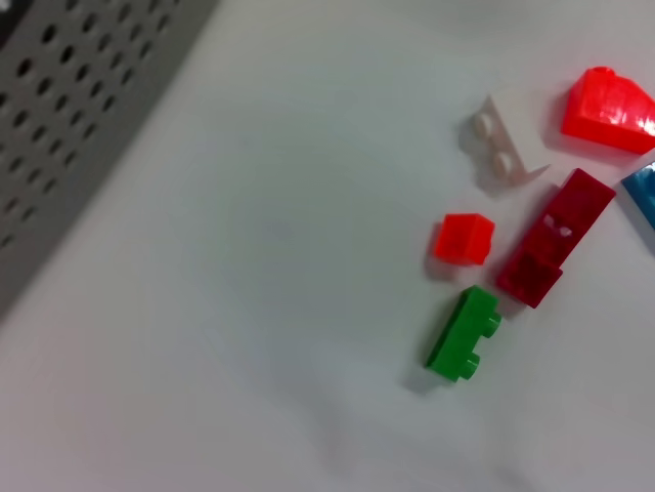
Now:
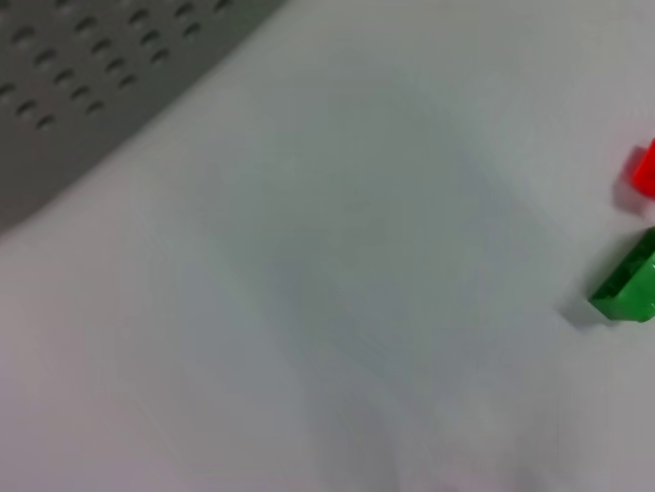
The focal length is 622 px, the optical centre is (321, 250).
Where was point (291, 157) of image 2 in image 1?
[142, 304]
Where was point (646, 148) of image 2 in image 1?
[441, 222]
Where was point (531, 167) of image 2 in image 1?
[350, 262]
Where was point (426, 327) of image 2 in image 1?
[289, 425]
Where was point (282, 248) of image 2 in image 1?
[150, 386]
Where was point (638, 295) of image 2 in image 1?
[454, 357]
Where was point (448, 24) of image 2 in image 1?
[254, 159]
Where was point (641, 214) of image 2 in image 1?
[452, 280]
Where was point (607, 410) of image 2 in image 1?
[463, 461]
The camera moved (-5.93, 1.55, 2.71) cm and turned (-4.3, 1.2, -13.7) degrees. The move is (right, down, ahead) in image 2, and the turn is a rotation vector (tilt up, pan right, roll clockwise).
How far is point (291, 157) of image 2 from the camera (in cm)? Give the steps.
In image 1: (142, 304)
Lens distortion: small
With the camera's turn undone = (142, 304) rotated by (4.3, -1.2, 13.7) degrees = (126, 212)
Shift in x = 126 - 291 = -165 px
Pixels from centre = 126 - 321 = -195 px
Depth = (focal length · move right - pixels from centre · move ahead) / shift = (622 · (-5.93) - (-195) · 2.71) / (-165) = (-3688.46 - (-528.45)) / (-165) = -3160.01 / (-165) = 19.2 cm
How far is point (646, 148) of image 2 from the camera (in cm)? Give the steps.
In image 1: (441, 222)
Lens distortion: small
With the camera's turn undone = (441, 222) rotated by (4.3, -1.2, 13.7) degrees = (437, 203)
Shift in x = 437 - 646 = -209 px
Pixels from centre = 437 - 321 = 116 px
Depth = (focal length · move right - pixels from centre · move ahead) / shift = (622 · (-5.93) - 116 · 2.71) / (-209) = (-3688.46 - 314.36) / (-209) = -4002.82 / (-209) = 19.2 cm
